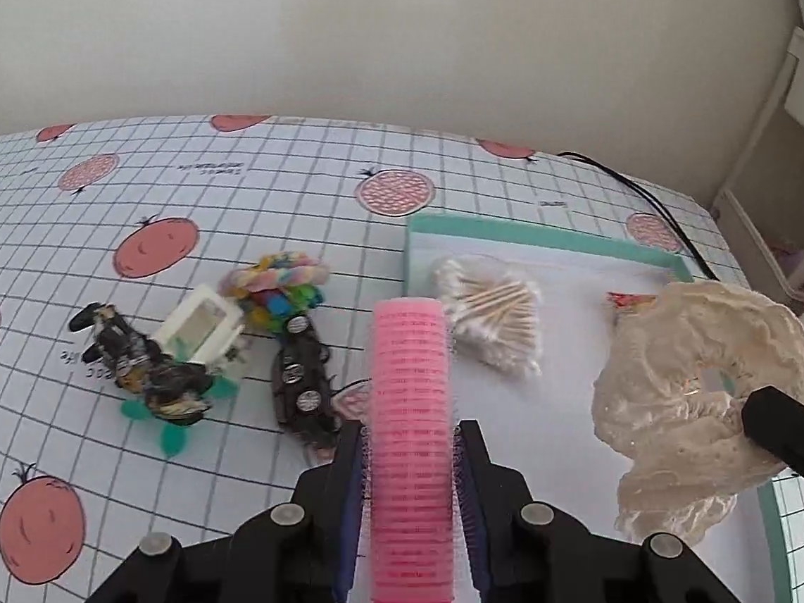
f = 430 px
<question>open gripper how much for the black toy car at pixel column 300, row 384? A rough figure will do.</question>
<answer>3 cm</answer>
<question>Tell me the distance from the viewpoint to the black toy car at pixel column 300, row 384. A rough figure will do.</question>
<answer>20 cm</answer>
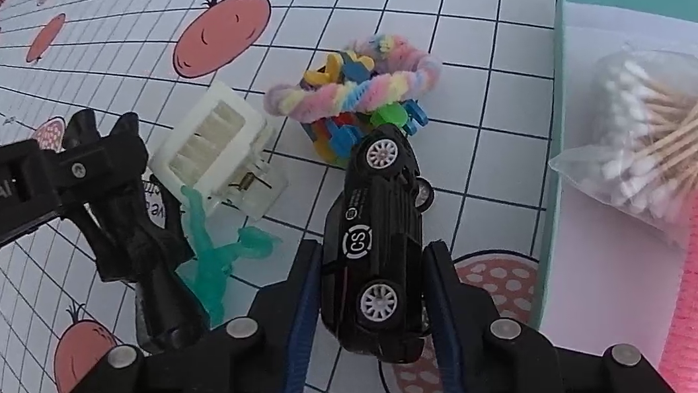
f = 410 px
<question>Tell me the distance from the viewpoint to the black toy car. A rough figure will do.</question>
<answer>11 cm</answer>
